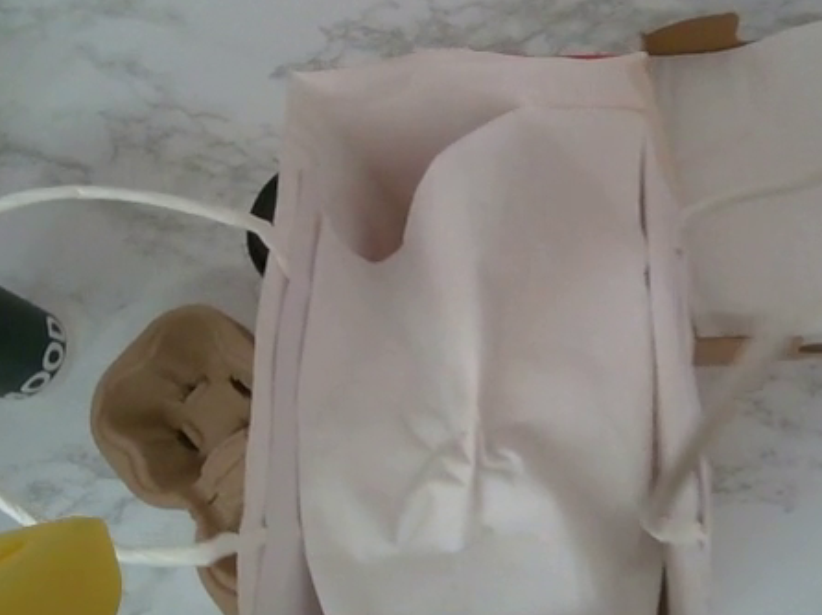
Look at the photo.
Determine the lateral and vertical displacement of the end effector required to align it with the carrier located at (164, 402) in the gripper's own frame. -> Move the gripper 194 mm to the left and 188 mm down.
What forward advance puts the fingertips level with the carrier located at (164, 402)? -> 308 mm in the pointing direction.
